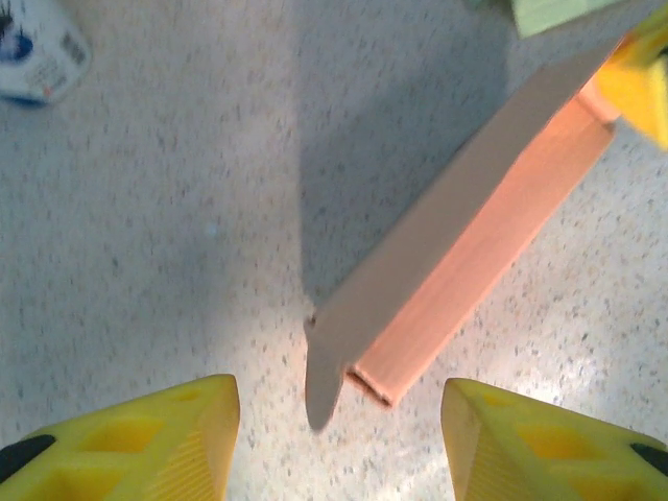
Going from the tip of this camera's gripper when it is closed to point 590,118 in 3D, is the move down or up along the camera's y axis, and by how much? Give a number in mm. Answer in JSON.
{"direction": "up", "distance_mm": 89}

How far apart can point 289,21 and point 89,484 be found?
0.983 ft

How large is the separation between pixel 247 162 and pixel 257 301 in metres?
0.092

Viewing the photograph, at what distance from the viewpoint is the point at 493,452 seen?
0.211 feet

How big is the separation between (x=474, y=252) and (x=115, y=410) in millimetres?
126

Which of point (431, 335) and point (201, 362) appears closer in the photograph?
point (431, 335)

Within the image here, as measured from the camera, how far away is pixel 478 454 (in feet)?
0.230

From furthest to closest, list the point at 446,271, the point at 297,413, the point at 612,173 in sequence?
the point at 612,173 > the point at 297,413 > the point at 446,271

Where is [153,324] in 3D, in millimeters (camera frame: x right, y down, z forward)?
(-112, 46, 253)

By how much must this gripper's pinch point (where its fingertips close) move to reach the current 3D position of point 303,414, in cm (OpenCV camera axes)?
(-2.0, 6.6, 15.2)

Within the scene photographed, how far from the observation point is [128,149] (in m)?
0.270

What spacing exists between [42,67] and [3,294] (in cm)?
14.3

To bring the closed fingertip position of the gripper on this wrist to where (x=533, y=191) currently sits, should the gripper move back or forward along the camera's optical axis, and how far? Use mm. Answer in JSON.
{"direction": "forward", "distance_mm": 67}

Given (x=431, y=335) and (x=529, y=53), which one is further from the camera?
(x=529, y=53)

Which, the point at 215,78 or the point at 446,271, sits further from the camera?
the point at 215,78

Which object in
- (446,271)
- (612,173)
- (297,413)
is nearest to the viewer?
(446,271)

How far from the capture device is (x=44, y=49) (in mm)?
237

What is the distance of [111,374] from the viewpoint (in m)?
0.248

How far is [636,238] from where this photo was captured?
26.5cm

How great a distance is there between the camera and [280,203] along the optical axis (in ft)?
0.871

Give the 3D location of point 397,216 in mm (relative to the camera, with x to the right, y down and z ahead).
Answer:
(41, -22, 265)

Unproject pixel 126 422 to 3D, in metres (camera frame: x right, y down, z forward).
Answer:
(-0.037, 0.030, 0.071)

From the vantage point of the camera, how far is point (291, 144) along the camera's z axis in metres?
0.272

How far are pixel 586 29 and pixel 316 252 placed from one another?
0.251 m

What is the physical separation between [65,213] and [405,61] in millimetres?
251

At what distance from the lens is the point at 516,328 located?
0.255 metres

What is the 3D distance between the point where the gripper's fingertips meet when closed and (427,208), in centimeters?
9.2
